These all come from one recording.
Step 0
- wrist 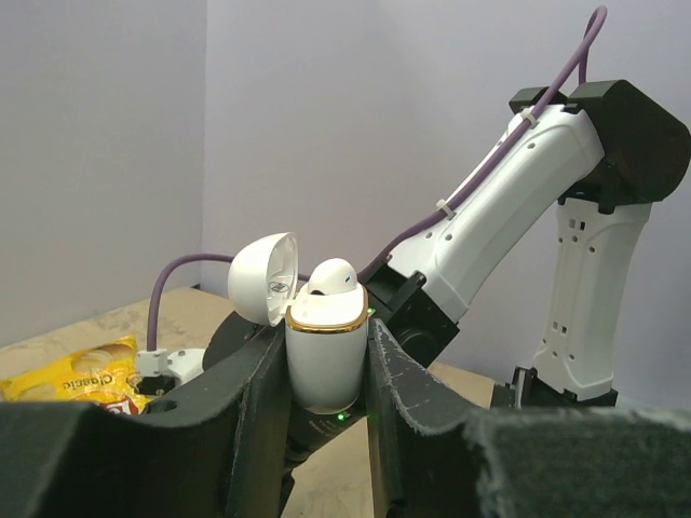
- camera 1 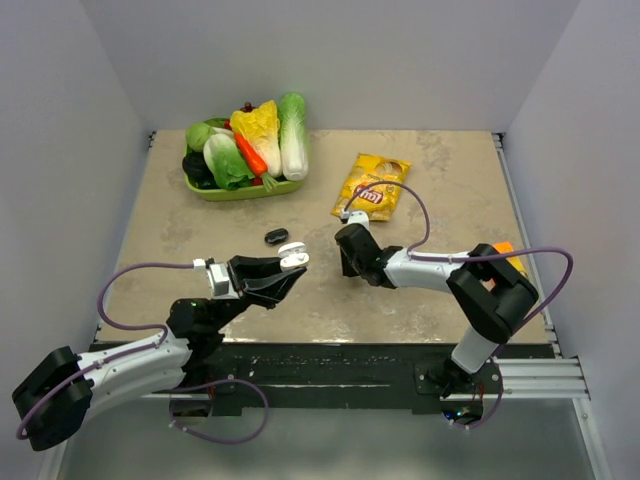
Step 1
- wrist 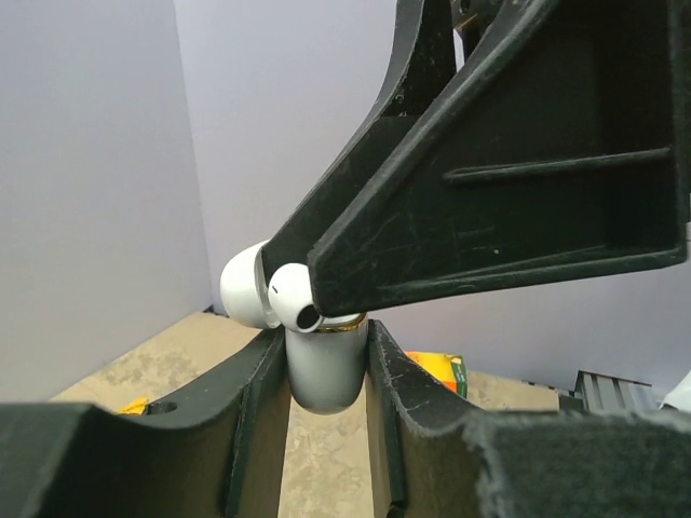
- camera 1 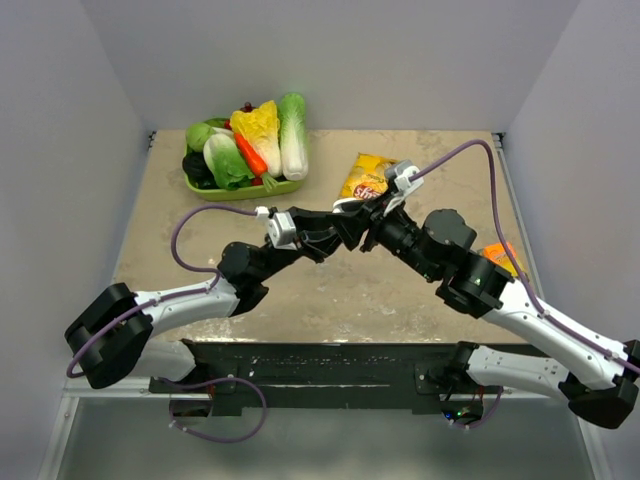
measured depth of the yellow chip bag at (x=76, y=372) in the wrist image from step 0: 0.534 meters
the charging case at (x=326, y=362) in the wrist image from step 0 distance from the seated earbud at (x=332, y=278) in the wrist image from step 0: 0.031 meters
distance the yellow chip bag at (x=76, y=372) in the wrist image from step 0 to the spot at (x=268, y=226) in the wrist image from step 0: 0.473 meters
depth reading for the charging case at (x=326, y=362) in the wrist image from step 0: 0.110 meters
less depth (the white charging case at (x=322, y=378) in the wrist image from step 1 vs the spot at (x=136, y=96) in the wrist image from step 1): the white charging case at (x=322, y=378) in the wrist image from step 1
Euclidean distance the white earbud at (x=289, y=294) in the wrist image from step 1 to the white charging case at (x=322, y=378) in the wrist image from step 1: 0.023 meters
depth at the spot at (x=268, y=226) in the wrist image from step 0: 0.918 meters
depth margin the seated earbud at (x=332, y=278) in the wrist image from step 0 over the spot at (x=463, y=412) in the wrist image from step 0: 0.061 meters
